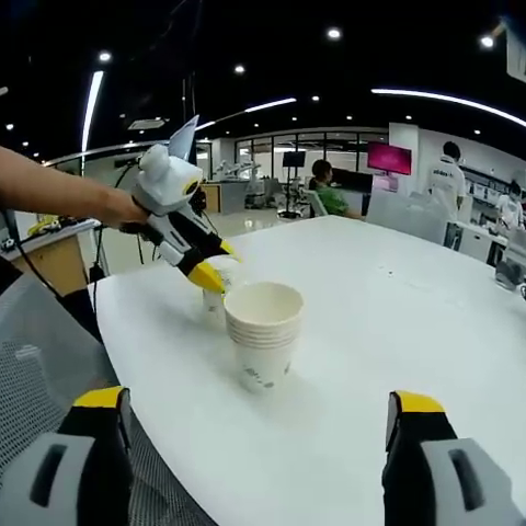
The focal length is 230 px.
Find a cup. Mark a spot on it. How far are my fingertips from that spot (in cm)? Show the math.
Where the fingertips would meet: at (275, 374), depth: about 12.8 cm
Cup: at (262, 311), depth: about 21.7 cm
Forward = object depth - fingertip depth = 21.7 - 12.8 = 8.9 cm
Right of the fingertips: about -0.6 cm
Down from the fingertips: about -2.5 cm
Total distance = sqrt(forward^2 + right^2 + down^2) = sqrt(8.9^2 + (-0.6)^2 + (-2.5)^2) = 9.3 cm
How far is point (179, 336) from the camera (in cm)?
32.4
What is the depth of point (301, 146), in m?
5.042
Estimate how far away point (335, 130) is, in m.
4.579
